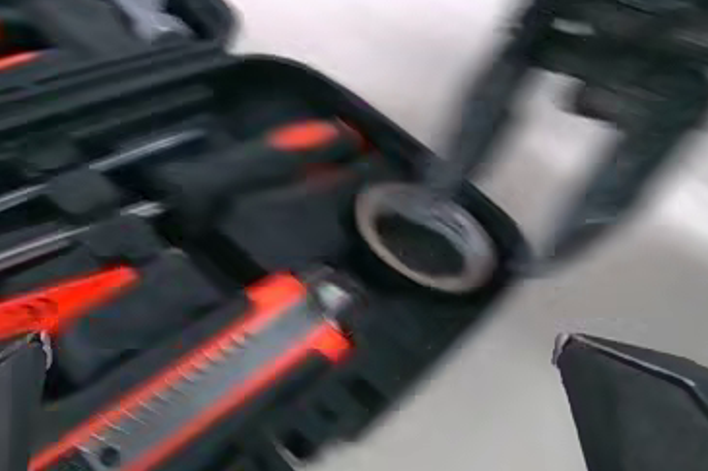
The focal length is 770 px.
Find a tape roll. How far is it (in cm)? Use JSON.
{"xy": [423, 237], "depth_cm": 24.2}
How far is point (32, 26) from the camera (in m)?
0.257
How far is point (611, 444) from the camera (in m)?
0.090
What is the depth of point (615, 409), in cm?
9.0
